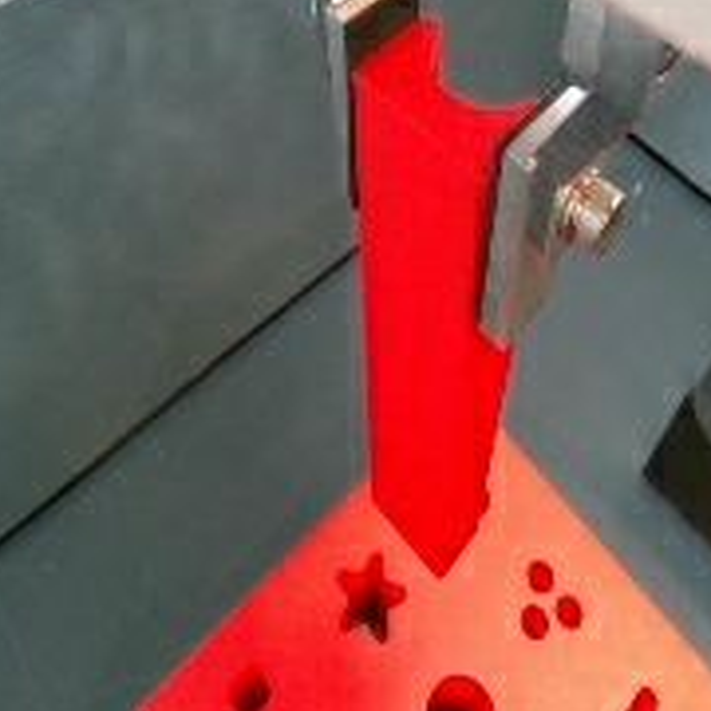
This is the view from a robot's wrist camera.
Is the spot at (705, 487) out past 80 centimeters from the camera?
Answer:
no
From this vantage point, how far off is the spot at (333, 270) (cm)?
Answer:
49.8 centimeters, roughly.
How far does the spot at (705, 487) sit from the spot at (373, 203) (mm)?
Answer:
It's about 327 millimeters.
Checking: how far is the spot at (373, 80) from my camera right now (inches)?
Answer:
Its depth is about 5.1 inches.
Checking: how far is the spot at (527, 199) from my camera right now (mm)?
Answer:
Estimated at 110 millimeters.
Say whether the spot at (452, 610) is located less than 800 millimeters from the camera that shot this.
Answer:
yes
